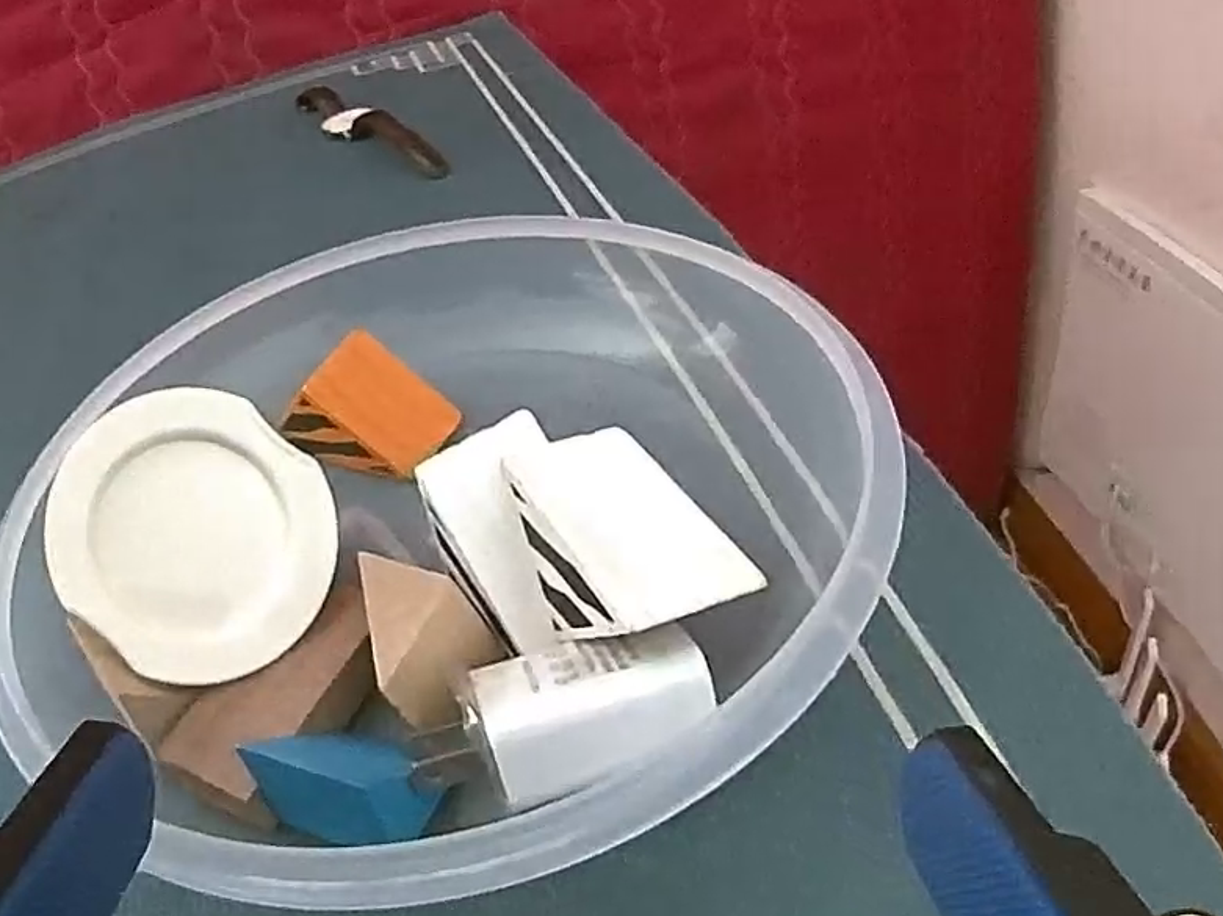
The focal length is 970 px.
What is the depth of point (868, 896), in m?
0.161
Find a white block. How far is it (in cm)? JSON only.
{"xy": [600, 539], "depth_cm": 18.9}
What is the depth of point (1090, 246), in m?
0.786
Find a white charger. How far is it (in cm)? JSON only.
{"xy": [600, 705], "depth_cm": 17.5}
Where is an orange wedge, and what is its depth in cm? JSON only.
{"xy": [381, 406], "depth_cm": 27.7}
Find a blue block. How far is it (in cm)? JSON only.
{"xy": [342, 791], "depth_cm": 17.2}
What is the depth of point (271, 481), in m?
0.220
